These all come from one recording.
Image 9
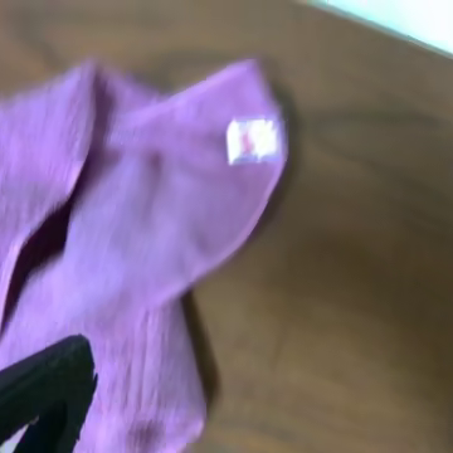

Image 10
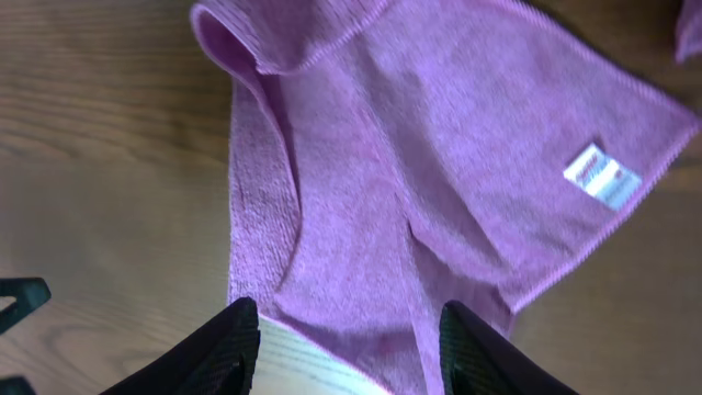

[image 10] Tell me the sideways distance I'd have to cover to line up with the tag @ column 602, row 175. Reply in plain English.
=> Estimate: 139 mm to the right.
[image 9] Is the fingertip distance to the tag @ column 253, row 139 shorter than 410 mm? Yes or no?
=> yes
